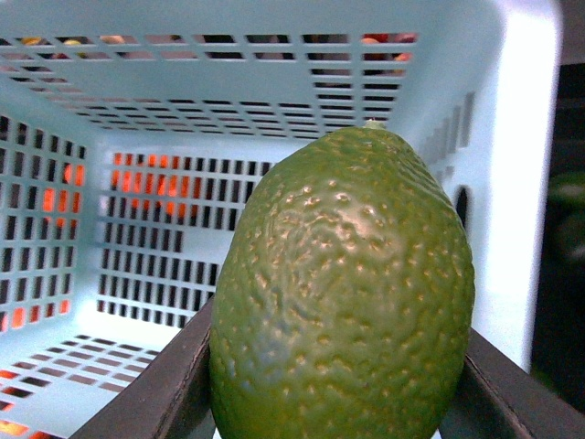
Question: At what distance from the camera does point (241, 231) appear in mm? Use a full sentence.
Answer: Point (241, 231) has a depth from the camera of 76 millimetres.

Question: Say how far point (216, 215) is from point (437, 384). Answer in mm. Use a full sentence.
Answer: Point (216, 215) and point (437, 384) are 311 millimetres apart.

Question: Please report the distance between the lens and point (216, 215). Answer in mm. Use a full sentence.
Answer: Point (216, 215) sits 356 millimetres from the camera.

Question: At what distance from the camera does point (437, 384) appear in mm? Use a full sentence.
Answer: From the lens, point (437, 384) is about 65 millimetres away.

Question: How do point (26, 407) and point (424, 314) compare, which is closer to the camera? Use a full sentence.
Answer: Looking at point (26, 407) and point (424, 314), the camera sits closer to point (424, 314).

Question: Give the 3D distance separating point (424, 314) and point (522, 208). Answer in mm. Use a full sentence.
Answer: The estimated distance from point (522, 208) to point (424, 314) is 93 millimetres.

